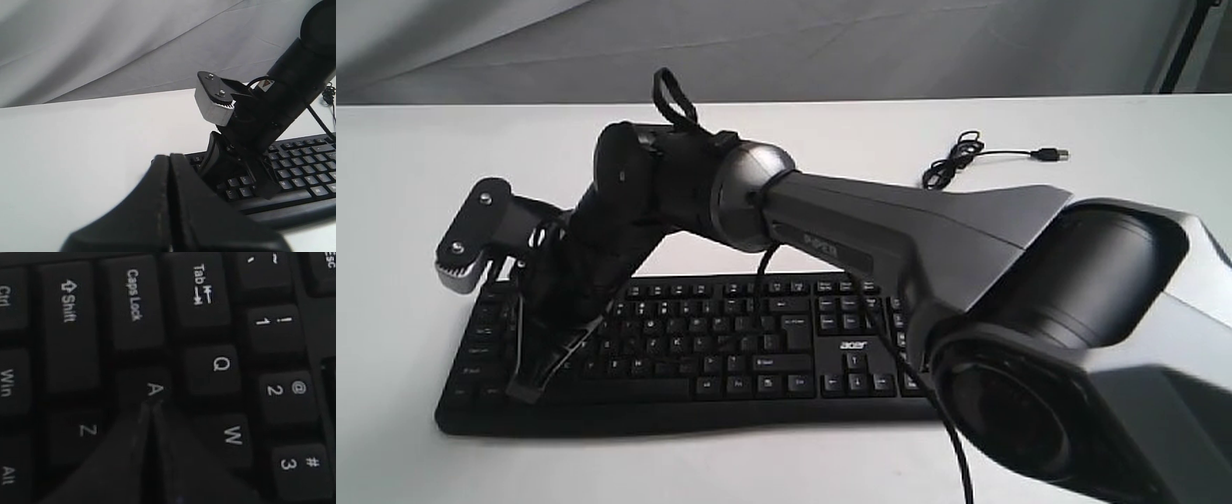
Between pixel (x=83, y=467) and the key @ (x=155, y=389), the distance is 2 inches.
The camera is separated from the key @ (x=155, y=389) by 5 inches.
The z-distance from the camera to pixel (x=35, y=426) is 5 inches.
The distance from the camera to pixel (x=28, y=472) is 5 inches.
